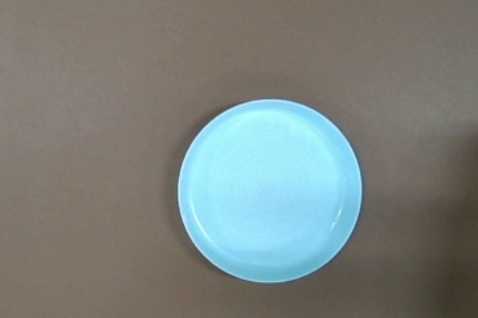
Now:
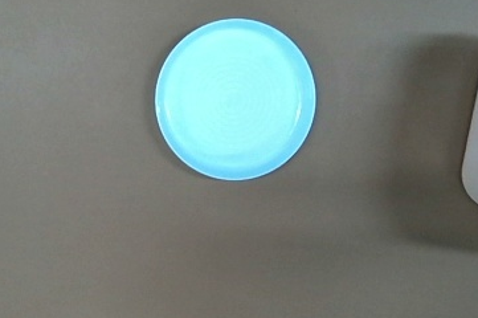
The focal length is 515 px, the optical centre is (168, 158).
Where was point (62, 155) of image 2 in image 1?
[69, 242]
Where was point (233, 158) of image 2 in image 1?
[264, 255]
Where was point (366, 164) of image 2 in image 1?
[416, 269]
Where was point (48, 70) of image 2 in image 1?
[58, 146]
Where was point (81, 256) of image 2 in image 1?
out of view
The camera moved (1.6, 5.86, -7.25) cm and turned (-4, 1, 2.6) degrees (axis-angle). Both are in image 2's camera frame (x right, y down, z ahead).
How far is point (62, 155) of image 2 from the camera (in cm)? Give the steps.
Same point in image 1: (69, 242)
Lens distortion: small
With the camera's turn undone = (69, 242) rotated by (4, -1, -2.6) degrees = (64, 210)
Parallax in y = 210 - 155 = 55 px
Pixels from centre = 210 - 158 = 52 px
Depth = (focal length * move down - pixels from centre * move ahead) / parallax = (515 * 5.86 - 52 * (-7.25)) / 55 = (3017.9 - (-377)) / 55 = 3394.9 / 55 = 61.7 cm
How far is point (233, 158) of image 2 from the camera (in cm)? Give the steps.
Same point in image 1: (264, 255)
Lens distortion: small
With the camera's turn undone = (264, 255) rotated by (4, -1, -2.6) degrees = (257, 214)
Parallax in y = 214 - 158 = 56 px
Pixels from centre = 214 - 158 = 56 px
Depth = (focal length * move down - pixels from centre * move ahead) / parallax = (515 * 5.86 - 56 * (-7.25)) / 56 = (3017.9 - (-406)) / 56 = 3423.9 / 56 = 61.1 cm
